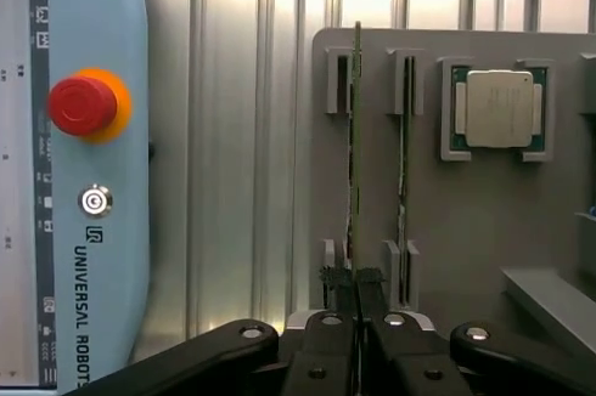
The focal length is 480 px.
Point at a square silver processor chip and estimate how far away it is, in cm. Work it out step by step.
Pixel: (499, 96)
Edge pixels: (499, 71), (499, 147)
Size in the image = 147 - 71 = 76 px
Real size ~ 4.3 cm
Distance from the camera = focal length * real size / size in the image = 480 * 4.3 / 76 = 27.2 cm
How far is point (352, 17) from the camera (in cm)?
28.4
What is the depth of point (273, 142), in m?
0.29
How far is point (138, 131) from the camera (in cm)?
24.8
